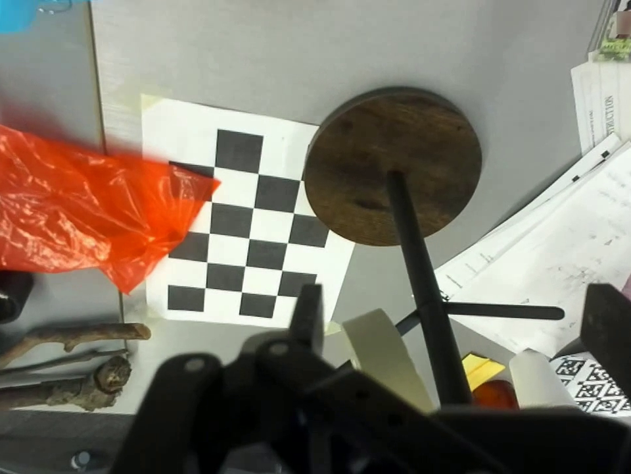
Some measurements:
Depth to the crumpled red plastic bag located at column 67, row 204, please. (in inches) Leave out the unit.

17.8

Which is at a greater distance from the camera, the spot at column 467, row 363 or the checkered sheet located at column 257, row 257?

spot at column 467, row 363

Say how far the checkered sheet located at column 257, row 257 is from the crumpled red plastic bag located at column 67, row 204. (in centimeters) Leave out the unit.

18.2

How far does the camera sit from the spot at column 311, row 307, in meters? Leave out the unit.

0.139

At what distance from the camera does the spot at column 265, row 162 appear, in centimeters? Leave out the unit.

45.2

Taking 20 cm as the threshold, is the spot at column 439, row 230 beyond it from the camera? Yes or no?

Yes.

